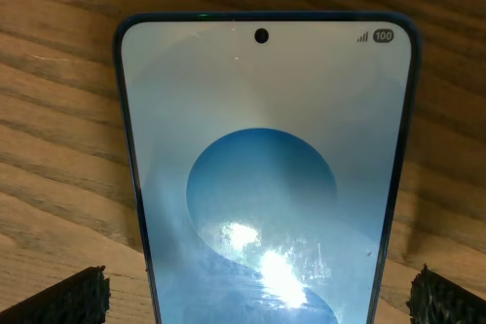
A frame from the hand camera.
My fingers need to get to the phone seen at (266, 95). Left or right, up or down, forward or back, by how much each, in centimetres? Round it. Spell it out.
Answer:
right zero centimetres, then up five centimetres, then forward one centimetre
